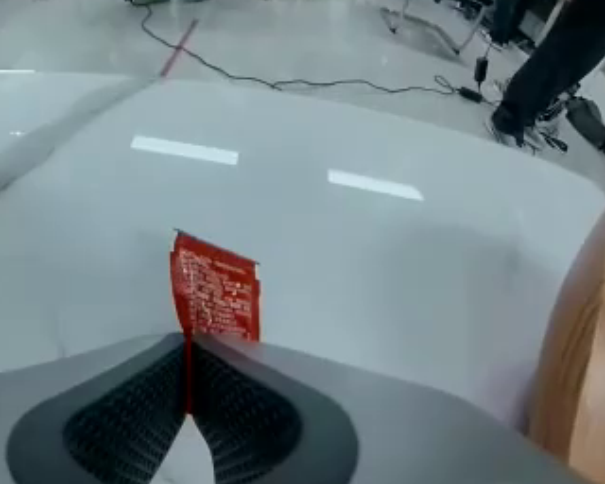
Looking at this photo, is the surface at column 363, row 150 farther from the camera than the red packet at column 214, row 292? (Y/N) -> Y.
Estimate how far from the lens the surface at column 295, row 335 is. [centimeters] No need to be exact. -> Estimated at 15 centimeters.
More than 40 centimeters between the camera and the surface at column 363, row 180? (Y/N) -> N.
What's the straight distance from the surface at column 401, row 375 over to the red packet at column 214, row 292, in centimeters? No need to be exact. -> It's about 11 centimeters.
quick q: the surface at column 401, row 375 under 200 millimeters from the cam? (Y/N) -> Y.
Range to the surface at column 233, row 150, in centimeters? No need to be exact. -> 19 centimeters or so.
